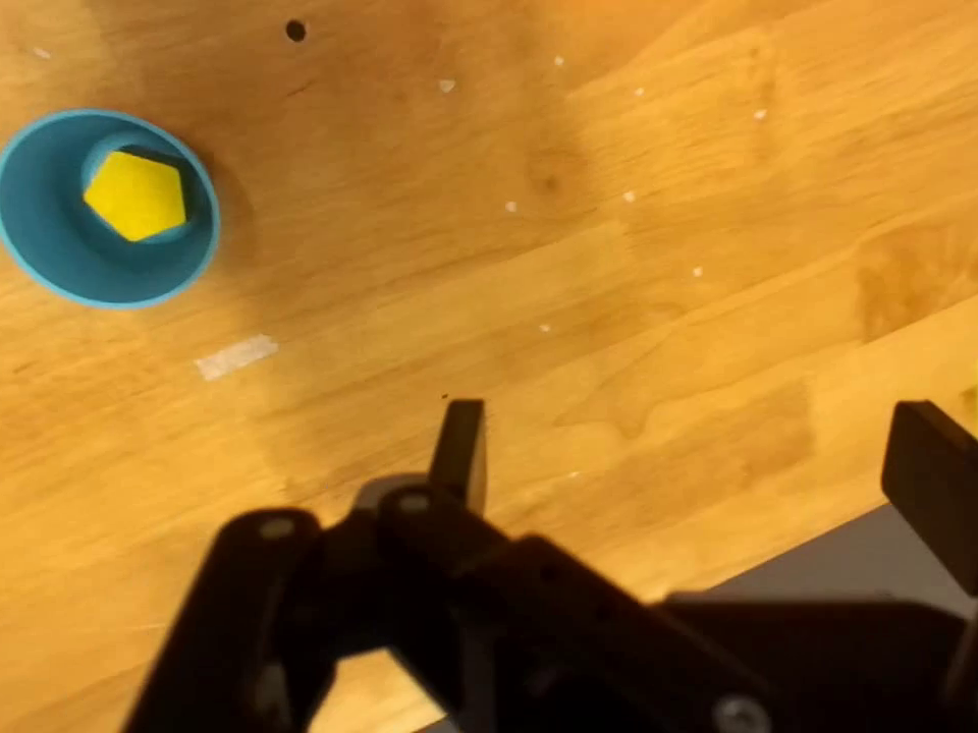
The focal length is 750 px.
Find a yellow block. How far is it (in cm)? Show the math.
Position in the image: (138, 194)
Edges: (125, 239), (151, 158)
Size in the image = sqrt((151 - 125)^2 + (239 - 158)^2) = 85 px
True size: about 4.1 cm
Distance from the camera = focal length * true size / size in the image = 750 * 4.1 / 85 = 36.2 cm
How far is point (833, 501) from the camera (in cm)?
56.6
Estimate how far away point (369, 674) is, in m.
0.49
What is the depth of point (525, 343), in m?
0.45
